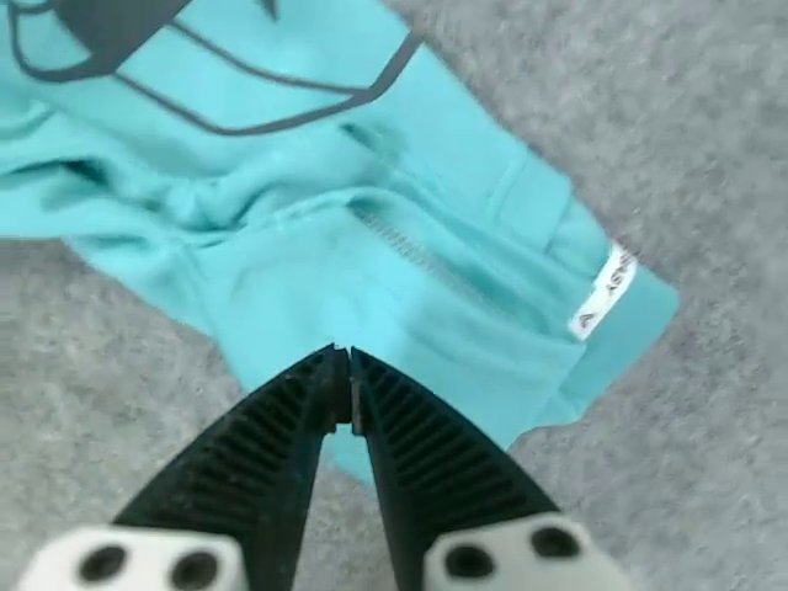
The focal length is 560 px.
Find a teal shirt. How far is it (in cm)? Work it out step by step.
Position in the image: (369, 246)
Opposite edges: (219, 346), (414, 32)
Apparent size = sqrt((414 - 219)^2 + (346 - 32)^2) = 370 px
Physical size ≈ 11.4 cm
Distance = focal length * physical size / apparent size = 560 * 11.4 / 370 = 17.3 cm
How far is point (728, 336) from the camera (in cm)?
22.0
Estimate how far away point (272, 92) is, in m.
0.164
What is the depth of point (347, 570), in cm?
22.8
